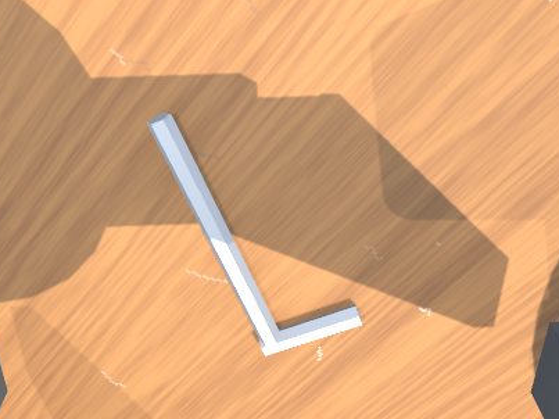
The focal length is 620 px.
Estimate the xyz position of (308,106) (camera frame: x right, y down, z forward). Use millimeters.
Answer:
(5, -17, 102)

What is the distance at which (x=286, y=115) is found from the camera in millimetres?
102

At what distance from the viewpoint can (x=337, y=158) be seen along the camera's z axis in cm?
10.7

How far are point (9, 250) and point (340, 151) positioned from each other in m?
0.063

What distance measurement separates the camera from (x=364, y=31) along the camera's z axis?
96 millimetres

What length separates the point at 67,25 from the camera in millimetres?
93

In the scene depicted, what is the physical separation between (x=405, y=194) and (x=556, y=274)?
0.036 metres

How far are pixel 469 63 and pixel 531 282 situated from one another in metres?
0.048

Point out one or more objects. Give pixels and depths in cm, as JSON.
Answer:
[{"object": "hex key", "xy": [232, 254], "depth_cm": 11.1}]

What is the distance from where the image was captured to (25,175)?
0.105 meters

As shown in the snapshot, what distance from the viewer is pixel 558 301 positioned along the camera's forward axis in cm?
12.5

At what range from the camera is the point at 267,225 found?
0.113m

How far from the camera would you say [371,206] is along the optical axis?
0.367ft

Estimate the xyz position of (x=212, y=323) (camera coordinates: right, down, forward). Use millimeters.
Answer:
(-13, 23, 123)

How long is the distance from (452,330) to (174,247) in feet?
0.194
